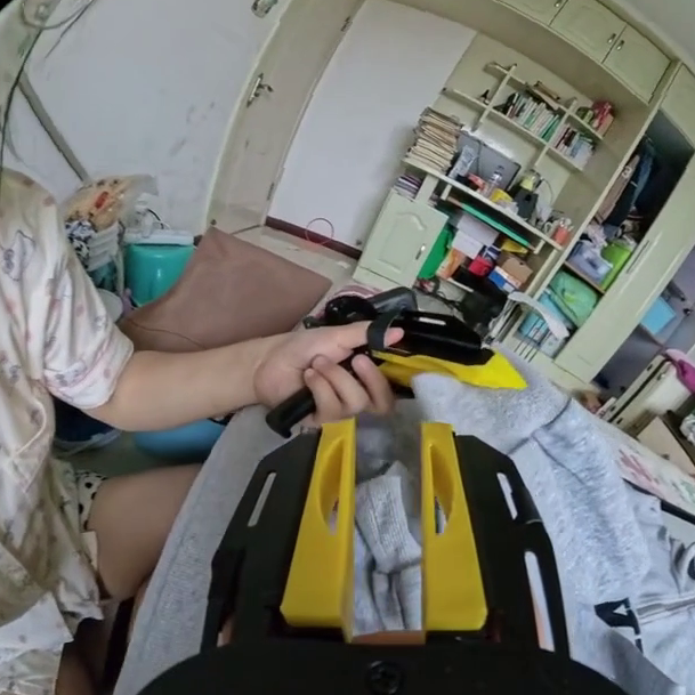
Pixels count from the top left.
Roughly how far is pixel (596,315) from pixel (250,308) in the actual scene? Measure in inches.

Approximately 140.2 inches

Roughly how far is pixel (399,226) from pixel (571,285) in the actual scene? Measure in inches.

Approximately 75.1 inches

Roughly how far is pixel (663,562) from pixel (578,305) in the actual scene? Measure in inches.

Approximately 130.0 inches

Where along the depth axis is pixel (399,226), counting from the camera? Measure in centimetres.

Approximately 317.1 centimetres

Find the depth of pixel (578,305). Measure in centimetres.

Approximately 301.7 centimetres

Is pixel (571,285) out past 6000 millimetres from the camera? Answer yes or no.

No

